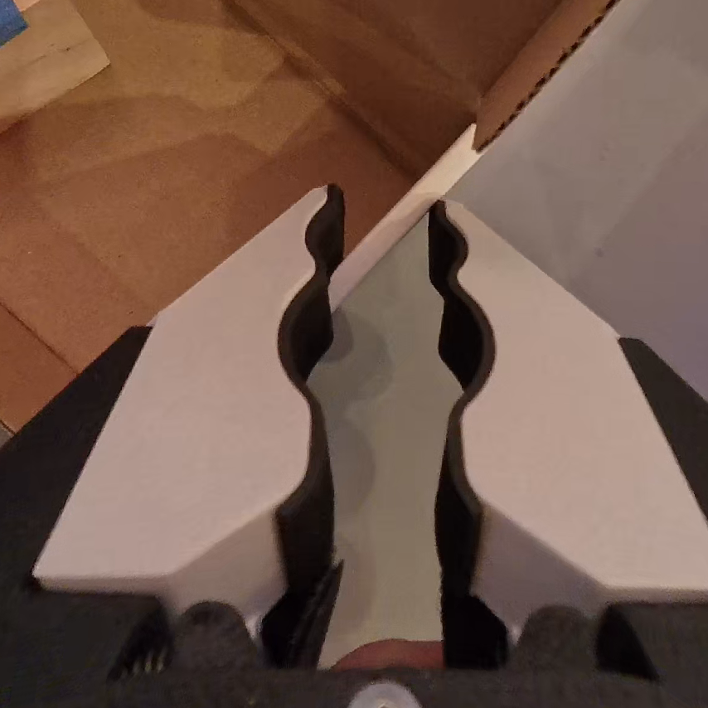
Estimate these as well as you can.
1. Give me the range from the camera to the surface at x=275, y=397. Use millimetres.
85 millimetres
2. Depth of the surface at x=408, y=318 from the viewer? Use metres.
0.183 metres
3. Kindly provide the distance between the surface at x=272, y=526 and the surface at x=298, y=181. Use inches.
4.9 inches
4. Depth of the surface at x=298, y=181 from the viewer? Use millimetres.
178 millimetres
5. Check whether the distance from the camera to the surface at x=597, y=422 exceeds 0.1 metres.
No
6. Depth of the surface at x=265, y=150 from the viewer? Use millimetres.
178 millimetres
